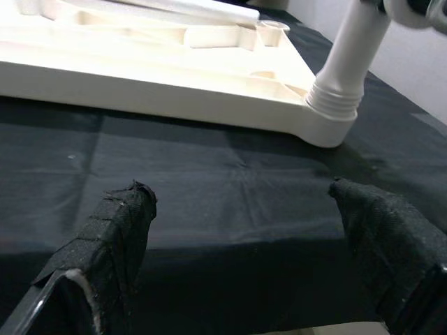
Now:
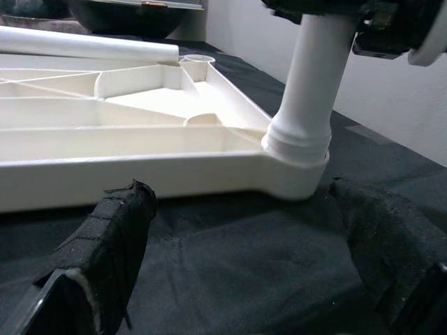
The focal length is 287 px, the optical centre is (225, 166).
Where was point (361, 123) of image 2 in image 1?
[429, 112]
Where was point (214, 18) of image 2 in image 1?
out of view
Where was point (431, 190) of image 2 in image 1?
out of view
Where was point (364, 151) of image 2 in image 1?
[423, 137]
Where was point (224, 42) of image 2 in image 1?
[305, 14]
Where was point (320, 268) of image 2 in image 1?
hidden
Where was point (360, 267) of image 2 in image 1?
on the gripper
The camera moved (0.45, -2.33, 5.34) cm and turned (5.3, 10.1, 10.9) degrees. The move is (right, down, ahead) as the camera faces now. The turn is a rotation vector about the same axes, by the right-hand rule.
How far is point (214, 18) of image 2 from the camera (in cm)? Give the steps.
In image 1: out of view, so can't triangulate
Depth ≈ 83.4 cm
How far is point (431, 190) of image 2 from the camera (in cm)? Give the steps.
In image 1: out of view, so can't triangulate
Depth ≈ 28.4 cm
